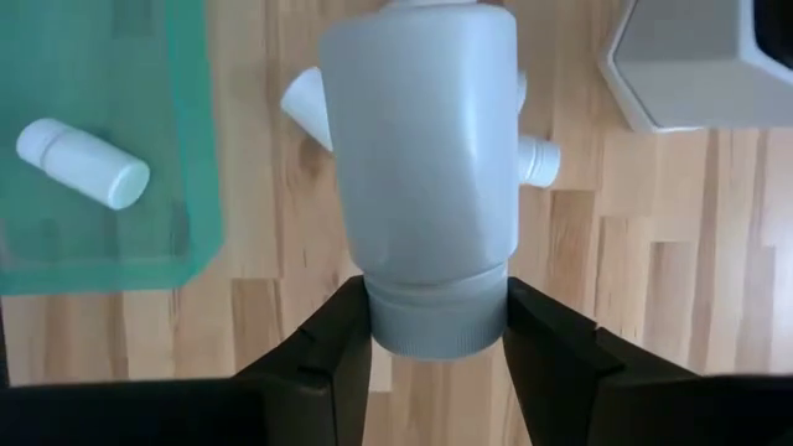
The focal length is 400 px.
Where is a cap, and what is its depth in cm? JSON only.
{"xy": [439, 321], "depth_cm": 8.5}
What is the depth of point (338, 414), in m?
0.065
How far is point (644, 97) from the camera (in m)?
0.291
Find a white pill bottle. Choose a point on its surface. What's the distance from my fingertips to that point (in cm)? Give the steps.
Where the fingertips would meet: at (441, 291), depth ≈ 10.9 cm
White pill bottle: at (419, 63), depth ≈ 6.9 cm
Ahead = object depth - fingertip depth = 6.9 - 10.9 = -4.0 cm
Right of the fingertips ≈ -0.8 cm
Down from the fingertips ≈ -4.6 cm
Straight-line distance = sqrt(ahead^2 + right^2 + down^2) = sqrt((-4.0)^2 + (-0.8)^2 + (-4.6)^2) = 6.1 cm
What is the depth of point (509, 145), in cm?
8.2
